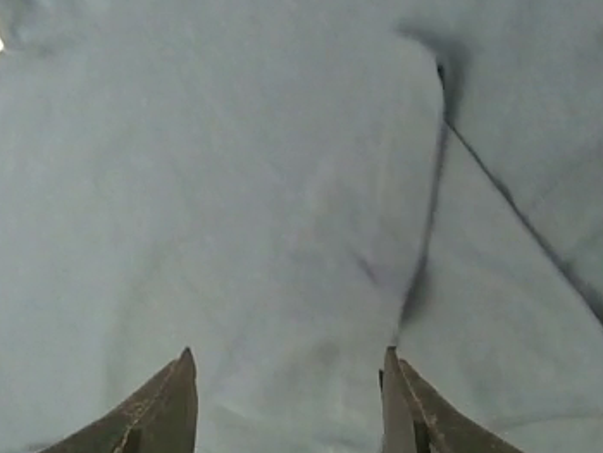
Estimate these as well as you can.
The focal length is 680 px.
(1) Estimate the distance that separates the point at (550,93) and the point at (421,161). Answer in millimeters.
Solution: Somewhere around 52 mm.
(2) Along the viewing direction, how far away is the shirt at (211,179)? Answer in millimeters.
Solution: It's about 313 mm away.
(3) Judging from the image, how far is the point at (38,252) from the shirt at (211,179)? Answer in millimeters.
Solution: Around 136 mm.
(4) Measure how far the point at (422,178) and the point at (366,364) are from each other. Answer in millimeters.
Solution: They're about 87 mm apart.
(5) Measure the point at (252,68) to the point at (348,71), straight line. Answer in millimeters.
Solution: Around 45 mm, point to point.
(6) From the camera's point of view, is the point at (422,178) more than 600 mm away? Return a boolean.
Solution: False
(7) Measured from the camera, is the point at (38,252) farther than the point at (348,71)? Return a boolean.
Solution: True
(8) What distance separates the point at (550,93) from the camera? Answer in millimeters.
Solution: I'd estimate 232 mm.
